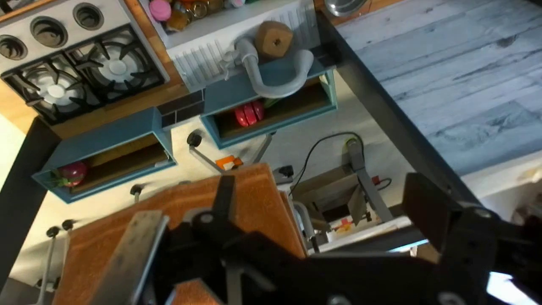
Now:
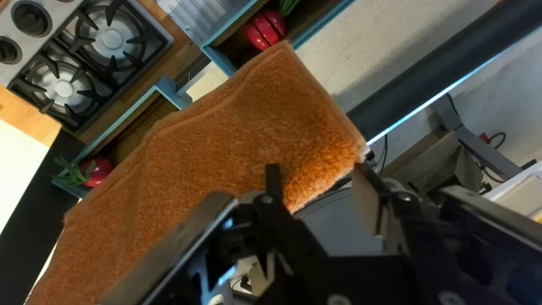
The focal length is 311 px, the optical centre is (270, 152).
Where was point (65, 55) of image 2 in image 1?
[68, 66]
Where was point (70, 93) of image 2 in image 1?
[61, 95]
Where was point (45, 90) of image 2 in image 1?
[38, 89]
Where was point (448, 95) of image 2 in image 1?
[361, 141]
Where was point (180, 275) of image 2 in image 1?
on the gripper
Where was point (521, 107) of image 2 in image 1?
[407, 165]
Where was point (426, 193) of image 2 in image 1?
[322, 212]
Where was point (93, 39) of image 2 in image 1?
[101, 64]
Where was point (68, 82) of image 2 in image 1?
[64, 88]
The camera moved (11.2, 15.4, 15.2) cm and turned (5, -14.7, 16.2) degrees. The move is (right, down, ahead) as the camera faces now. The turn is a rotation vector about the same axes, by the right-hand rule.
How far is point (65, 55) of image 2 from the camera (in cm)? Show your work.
Match in image 1: (68, 66)
Lens distortion: small
With the camera's turn undone = (68, 66) rotated by (-5, 14.7, -16.2) degrees = (158, 144)
Disparity in x = 158 - 65 = 93 px
Pixels from centre = 158 - 270 = -112 px
Depth = (focal length * move right - pixels from centre * move ahead) / disparity = (311 * 11.2 - (-112) * 15.2) / 93 = (3483.2 - (-1702.4)) / 93 = 5185.6 / 93 = 55.8 cm
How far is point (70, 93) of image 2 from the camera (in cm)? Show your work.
Match in image 1: (61, 95)
Lens distortion: small
With the camera's turn undone = (61, 95) rotated by (-5, 14.7, -16.2) degrees = (159, 170)
Disparity in x = 159 - 70 = 89 px
Pixels from centre = 159 - 270 = -111 px
Depth = (focal length * move right - pixels from centre * move ahead) / disparity = (311 * 11.2 - (-111) * 15.2) / 89 = (3483.2 - (-1687.2)) / 89 = 5170.4 / 89 = 58.1 cm
